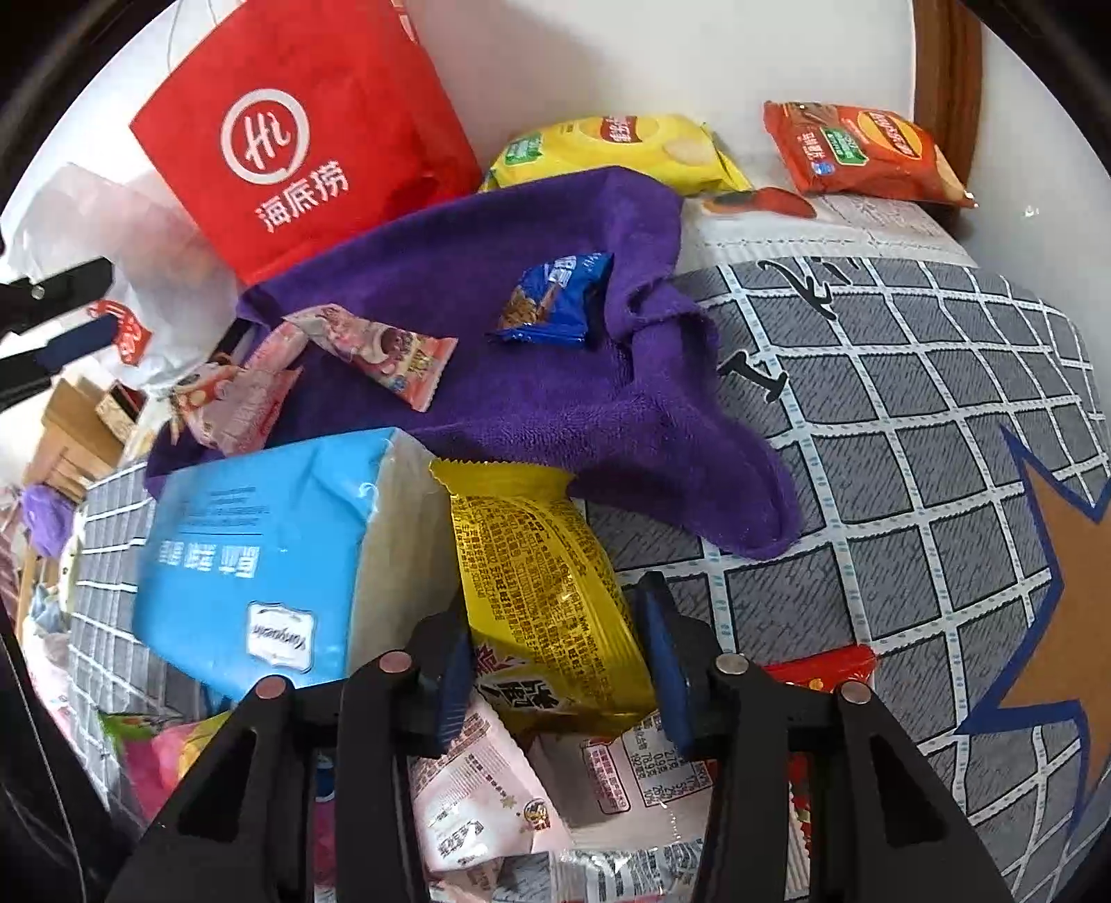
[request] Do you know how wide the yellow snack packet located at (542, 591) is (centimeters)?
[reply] 3.6 centimeters.
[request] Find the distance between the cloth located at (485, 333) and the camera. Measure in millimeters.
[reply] 190 millimeters.
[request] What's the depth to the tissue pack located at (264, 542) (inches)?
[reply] 3.8 inches.
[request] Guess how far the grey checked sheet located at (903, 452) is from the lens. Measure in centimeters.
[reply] 12.2 centimeters.
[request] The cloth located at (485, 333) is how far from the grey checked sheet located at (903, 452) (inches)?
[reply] 7.3 inches.
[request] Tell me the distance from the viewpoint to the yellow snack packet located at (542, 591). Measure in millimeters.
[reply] 96 millimeters.
